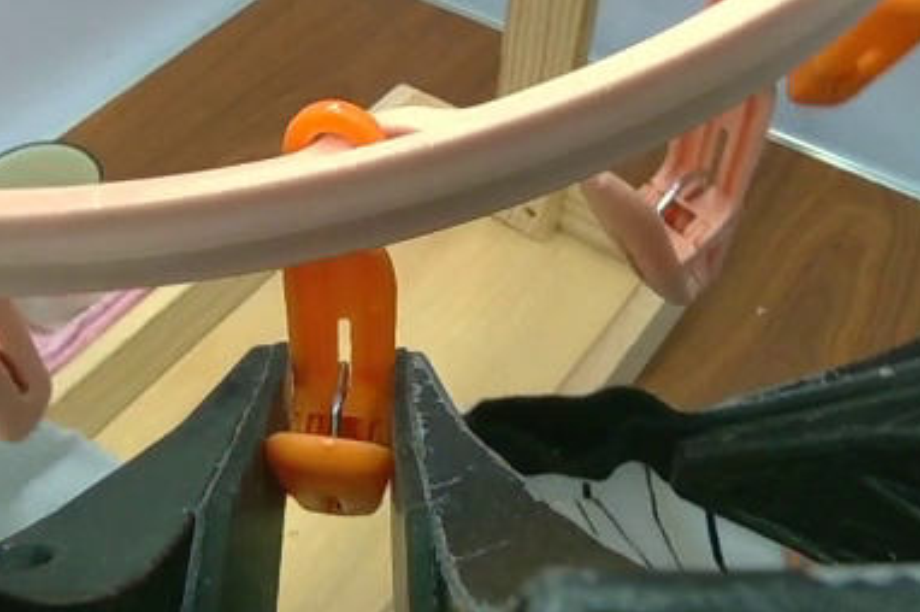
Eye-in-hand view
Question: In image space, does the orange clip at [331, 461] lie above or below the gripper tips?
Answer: The orange clip at [331, 461] appears below the gripper tips in the picture.

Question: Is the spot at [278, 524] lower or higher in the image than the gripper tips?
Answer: In the image, the spot at [278, 524] appears lower than the gripper tips.

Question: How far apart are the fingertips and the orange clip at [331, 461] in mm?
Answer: It's 23 millimeters.

